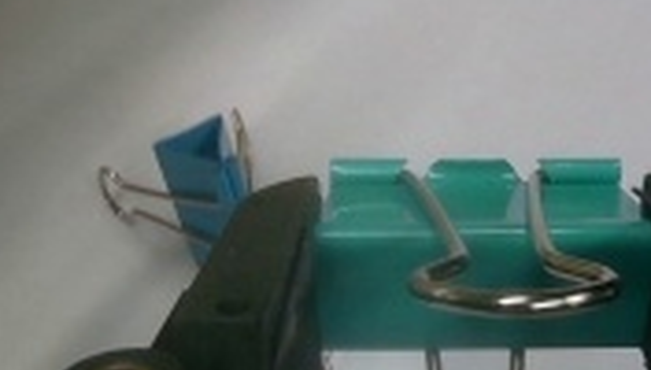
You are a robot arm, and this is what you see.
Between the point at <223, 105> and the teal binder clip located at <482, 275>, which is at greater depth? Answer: The point at <223, 105>
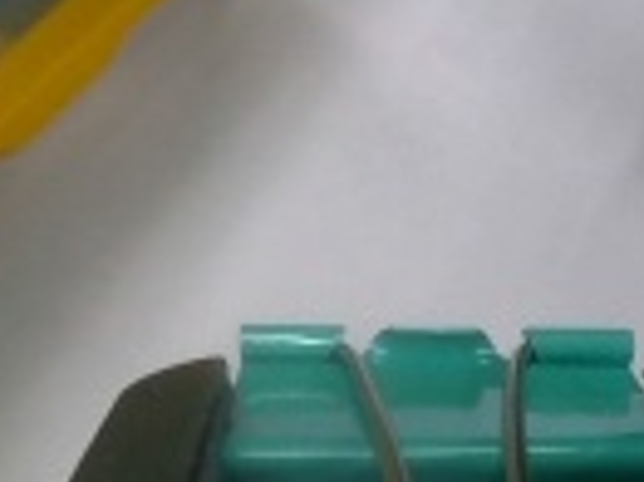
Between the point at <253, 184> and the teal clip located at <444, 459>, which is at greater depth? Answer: The point at <253, 184>
